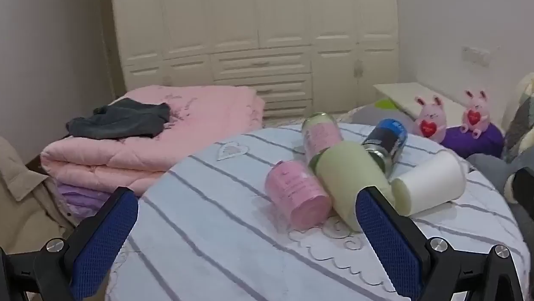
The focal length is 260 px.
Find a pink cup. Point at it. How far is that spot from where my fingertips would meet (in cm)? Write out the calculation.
Where the fingertips would meet: at (244, 181), depth: about 13.1 cm
Pink cup: at (292, 187), depth: about 28.8 cm
Ahead = object depth - fingertip depth = 28.8 - 13.1 = 15.7 cm
Right of the fingertips: about 5.4 cm
Down from the fingertips: about 5.0 cm
Straight-line distance = sqrt(ahead^2 + right^2 + down^2) = sqrt(15.7^2 + 5.4^2 + 5.0^2) = 17.3 cm
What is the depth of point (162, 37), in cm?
202.5
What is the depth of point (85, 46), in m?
2.985
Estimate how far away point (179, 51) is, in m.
2.053
